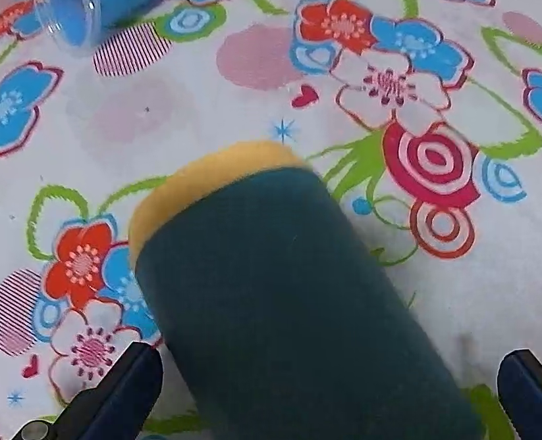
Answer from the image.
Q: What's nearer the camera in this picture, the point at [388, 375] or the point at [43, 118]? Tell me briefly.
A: Going with the point at [388, 375].
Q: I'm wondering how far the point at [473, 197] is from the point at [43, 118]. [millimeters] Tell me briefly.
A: ~237 millimetres
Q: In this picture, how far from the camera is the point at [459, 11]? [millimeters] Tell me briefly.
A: That's 263 millimetres.
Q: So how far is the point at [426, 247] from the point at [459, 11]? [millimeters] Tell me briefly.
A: About 221 millimetres, straight-line.
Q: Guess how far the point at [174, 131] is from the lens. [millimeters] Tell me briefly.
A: Roughly 195 millimetres.
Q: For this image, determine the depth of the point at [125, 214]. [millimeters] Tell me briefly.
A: Its depth is about 171 millimetres.
